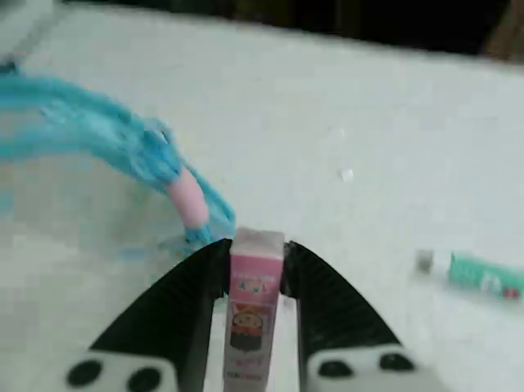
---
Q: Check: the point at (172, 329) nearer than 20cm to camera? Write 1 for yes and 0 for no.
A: 1
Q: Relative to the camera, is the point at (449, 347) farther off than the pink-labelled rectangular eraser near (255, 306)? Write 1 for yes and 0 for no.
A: 1
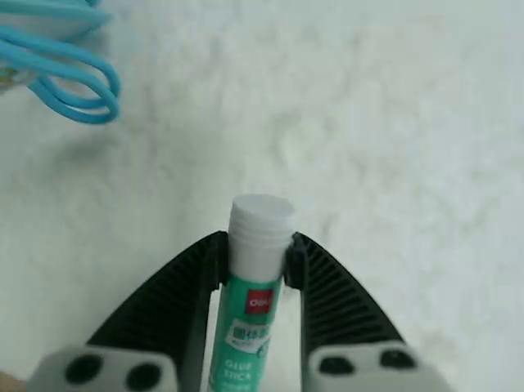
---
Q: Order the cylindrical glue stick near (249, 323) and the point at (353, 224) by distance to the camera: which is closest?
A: cylindrical glue stick near (249, 323)
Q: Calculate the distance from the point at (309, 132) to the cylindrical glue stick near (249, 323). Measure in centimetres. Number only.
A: 12.7
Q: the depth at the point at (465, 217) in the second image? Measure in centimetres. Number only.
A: 21.2
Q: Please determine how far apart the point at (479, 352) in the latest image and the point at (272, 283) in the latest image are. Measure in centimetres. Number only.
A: 15.4
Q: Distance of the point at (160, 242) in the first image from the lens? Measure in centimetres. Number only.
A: 33.1
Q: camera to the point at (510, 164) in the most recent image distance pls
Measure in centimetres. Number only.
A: 20.9
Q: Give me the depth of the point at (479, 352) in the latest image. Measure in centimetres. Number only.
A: 20.9
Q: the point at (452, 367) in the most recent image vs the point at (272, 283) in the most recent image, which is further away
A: point at (452, 367) in the most recent image
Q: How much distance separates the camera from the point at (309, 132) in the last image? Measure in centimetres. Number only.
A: 22.3
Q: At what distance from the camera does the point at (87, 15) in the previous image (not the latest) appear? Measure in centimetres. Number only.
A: 53.1
